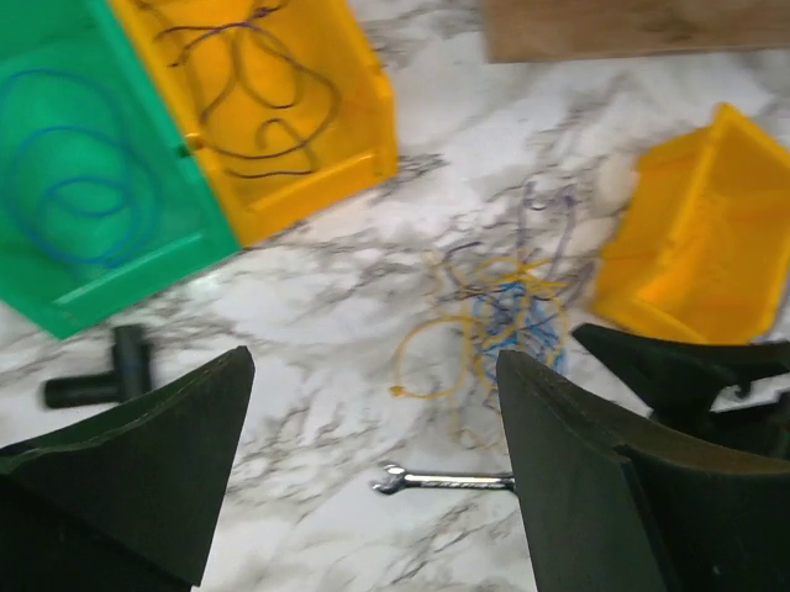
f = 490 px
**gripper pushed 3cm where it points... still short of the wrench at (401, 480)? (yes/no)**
Yes

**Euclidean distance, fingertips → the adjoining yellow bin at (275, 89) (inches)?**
10.6in

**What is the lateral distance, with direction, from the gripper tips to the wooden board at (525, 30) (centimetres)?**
11.0cm right

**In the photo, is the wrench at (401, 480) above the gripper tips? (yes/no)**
No

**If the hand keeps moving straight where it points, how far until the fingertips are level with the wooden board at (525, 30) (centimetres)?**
33.9cm

